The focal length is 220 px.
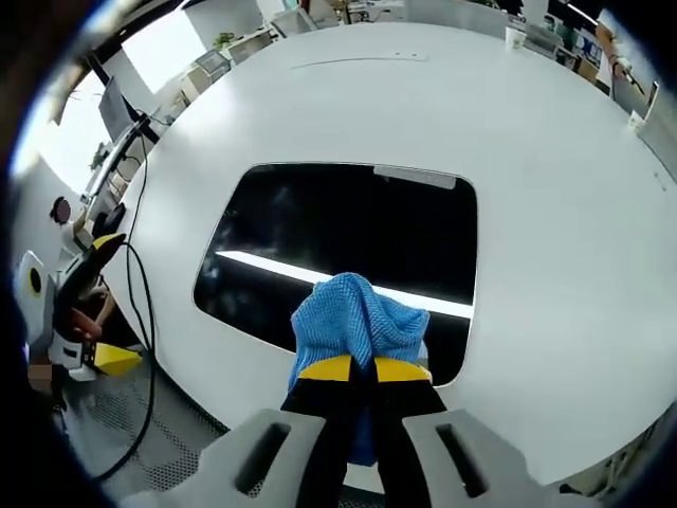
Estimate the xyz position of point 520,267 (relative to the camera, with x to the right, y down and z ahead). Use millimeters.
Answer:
(126, 7, 130)

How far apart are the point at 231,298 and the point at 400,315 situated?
133 mm

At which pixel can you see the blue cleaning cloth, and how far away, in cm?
(354, 318), 10.1 cm

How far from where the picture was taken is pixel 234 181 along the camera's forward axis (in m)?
0.216

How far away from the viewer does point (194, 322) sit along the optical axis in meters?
0.164

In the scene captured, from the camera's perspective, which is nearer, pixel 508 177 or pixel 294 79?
pixel 508 177

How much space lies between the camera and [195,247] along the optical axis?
195 millimetres

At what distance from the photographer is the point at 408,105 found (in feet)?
0.705

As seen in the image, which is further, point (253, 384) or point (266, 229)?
point (266, 229)

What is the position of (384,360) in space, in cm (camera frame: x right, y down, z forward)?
(1.6, 4.9, 9.8)

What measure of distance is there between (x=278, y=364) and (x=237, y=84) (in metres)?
0.625

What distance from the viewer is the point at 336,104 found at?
9.36 inches

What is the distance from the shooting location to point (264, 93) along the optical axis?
0.304 metres

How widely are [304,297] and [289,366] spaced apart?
5.1 centimetres

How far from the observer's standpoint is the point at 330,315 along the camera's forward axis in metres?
0.106

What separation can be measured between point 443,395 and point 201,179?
347 millimetres

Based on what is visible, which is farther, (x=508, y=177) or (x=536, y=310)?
(x=508, y=177)

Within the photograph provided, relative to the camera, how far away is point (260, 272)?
0.163 m
